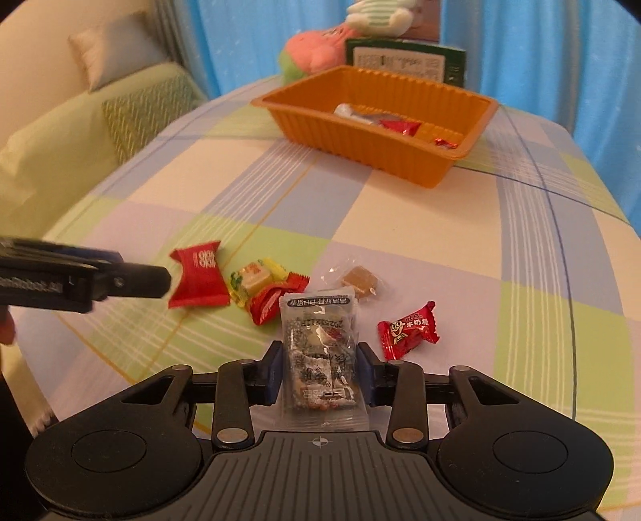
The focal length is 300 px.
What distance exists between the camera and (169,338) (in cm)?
19.8

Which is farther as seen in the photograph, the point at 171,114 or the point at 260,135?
the point at 171,114

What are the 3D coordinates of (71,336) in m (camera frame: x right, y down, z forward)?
(-0.230, 0.054, 0.201)

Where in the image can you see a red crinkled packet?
(272, 299)

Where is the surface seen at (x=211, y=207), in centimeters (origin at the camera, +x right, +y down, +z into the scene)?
(-11.6, -7.4, 29.8)

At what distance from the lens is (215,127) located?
45.2cm

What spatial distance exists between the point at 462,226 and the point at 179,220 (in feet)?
0.928

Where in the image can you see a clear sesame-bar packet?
(321, 360)

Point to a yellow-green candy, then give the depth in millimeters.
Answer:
[256,281], 210 millimeters

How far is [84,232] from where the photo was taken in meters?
0.299

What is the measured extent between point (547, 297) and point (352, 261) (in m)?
0.169

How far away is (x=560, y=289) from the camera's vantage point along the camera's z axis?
0.197 meters

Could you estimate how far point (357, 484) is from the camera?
44 millimetres

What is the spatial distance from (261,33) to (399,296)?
1182 mm

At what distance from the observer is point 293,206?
0.285 metres

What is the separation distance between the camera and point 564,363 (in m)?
0.156

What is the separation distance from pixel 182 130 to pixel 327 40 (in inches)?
13.64

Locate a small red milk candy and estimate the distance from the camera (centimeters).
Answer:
(408,330), 17.3 centimeters

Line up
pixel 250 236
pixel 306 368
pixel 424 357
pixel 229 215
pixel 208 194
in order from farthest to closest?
pixel 208 194, pixel 229 215, pixel 250 236, pixel 424 357, pixel 306 368

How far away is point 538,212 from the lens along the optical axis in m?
0.262

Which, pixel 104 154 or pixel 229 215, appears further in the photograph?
pixel 104 154

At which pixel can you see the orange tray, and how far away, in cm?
[401,160], 27.9 cm
